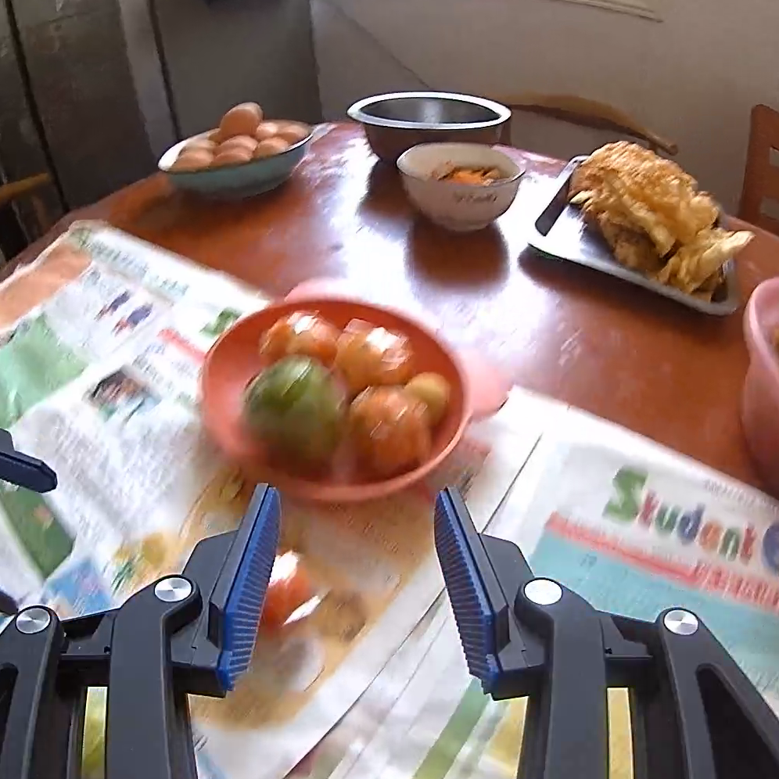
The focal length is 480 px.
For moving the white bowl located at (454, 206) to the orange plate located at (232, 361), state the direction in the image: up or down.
down
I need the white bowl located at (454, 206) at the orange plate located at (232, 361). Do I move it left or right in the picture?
left
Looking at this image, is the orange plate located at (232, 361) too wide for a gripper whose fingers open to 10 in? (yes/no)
No
